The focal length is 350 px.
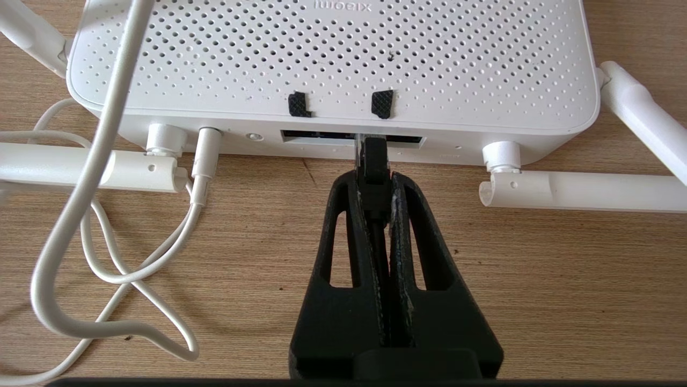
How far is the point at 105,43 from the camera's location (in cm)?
12.8

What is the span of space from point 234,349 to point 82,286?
0.215ft

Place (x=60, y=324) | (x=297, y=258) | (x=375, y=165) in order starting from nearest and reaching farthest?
(x=60, y=324) < (x=375, y=165) < (x=297, y=258)

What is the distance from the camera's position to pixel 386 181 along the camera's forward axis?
119 mm

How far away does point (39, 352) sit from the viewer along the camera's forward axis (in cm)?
13.1

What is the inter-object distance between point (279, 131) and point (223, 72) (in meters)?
0.029

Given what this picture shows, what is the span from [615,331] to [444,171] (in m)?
0.090

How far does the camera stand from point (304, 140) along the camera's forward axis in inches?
5.57

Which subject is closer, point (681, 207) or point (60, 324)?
point (60, 324)

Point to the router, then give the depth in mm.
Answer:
(333, 59), 129 mm

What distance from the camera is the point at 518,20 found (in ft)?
0.433

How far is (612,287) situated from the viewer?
137 mm

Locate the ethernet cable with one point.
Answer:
(373, 162)

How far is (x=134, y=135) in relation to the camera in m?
0.142

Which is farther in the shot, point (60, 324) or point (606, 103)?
point (606, 103)

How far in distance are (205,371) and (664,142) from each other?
0.183m

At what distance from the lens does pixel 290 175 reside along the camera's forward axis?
0.151 m

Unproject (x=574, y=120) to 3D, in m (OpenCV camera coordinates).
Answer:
(0.085, -0.029, 0.126)

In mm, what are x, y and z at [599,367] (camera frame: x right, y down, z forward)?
(97, 63, 129)
